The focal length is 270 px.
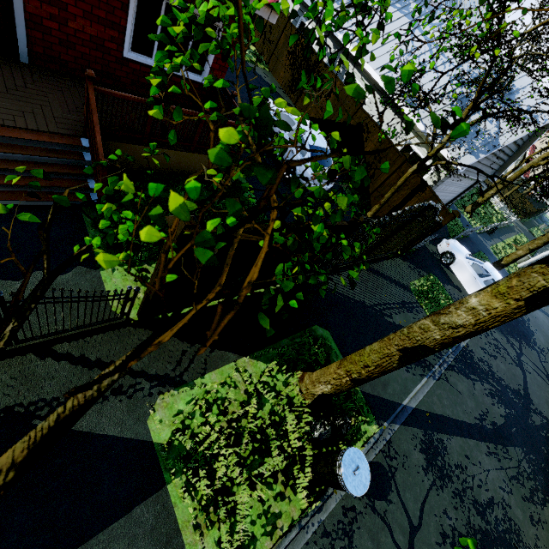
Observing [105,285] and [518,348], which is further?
[518,348]

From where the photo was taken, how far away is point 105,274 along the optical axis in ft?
16.1

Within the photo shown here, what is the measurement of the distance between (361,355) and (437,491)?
467 cm

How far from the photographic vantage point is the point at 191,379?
187 inches

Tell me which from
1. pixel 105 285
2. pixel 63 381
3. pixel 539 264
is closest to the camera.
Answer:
pixel 539 264

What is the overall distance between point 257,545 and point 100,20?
9730 mm

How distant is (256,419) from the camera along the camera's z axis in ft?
16.4

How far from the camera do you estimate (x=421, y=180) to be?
35.3ft

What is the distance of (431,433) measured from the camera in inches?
287

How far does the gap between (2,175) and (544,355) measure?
894 inches

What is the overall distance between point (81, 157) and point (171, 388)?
455 cm

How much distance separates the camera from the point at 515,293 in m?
3.02

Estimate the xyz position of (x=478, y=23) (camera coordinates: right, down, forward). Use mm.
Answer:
(3479, -4285, 4688)

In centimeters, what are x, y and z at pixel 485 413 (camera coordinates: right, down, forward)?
(704, 461, 913)

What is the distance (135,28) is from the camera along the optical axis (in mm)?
5801

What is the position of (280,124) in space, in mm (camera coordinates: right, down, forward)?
(22, -523, 960)

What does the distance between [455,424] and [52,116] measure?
40.1 feet

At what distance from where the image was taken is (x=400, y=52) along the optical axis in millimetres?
5238

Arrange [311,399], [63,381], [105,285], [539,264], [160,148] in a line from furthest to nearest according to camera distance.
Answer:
1. [160,148]
2. [311,399]
3. [105,285]
4. [63,381]
5. [539,264]

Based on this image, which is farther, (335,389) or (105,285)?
(335,389)

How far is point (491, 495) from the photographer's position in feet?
23.7

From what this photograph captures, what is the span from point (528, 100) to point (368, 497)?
611 inches
